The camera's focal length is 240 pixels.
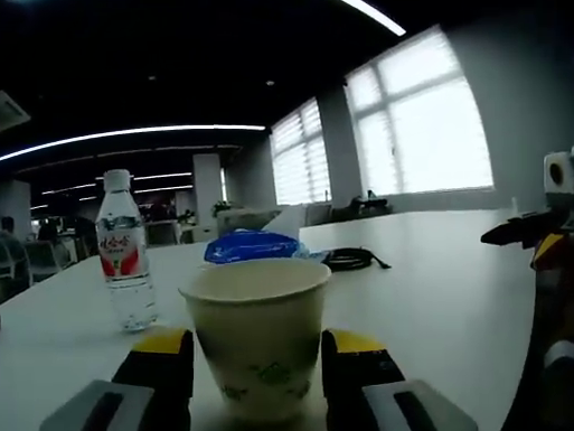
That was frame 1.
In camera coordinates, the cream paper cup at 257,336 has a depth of 8 cm.
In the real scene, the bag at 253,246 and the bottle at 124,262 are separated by 18 cm, point to point.
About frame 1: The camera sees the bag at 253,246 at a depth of 34 cm.
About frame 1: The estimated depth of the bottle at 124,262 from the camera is 20 cm.
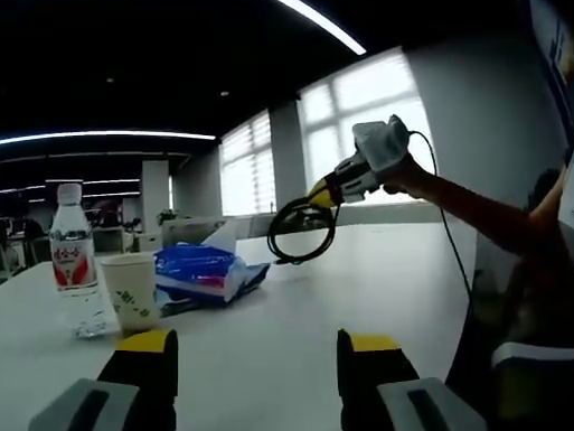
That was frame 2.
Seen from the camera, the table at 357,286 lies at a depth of 38 cm.
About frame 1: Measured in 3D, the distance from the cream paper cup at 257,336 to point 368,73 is 360 cm.
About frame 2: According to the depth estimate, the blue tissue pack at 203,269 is 32 cm from the camera.
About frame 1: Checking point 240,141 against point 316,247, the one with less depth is point 316,247.
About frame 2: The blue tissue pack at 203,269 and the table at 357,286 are 25 cm apart.
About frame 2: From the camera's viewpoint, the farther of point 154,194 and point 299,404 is point 154,194.
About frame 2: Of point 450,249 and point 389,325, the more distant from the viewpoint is point 450,249.
